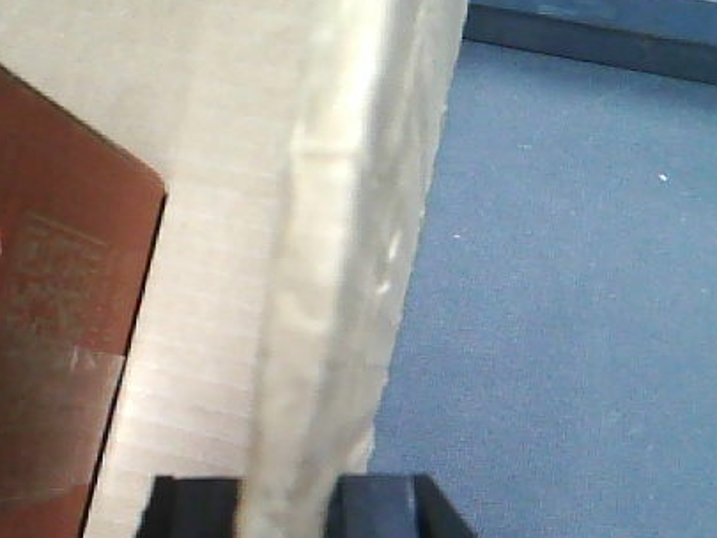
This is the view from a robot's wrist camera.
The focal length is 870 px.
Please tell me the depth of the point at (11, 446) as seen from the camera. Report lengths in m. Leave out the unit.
0.201

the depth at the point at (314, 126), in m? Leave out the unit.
0.086

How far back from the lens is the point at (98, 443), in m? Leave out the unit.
0.259

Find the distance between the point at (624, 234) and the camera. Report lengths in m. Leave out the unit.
0.659

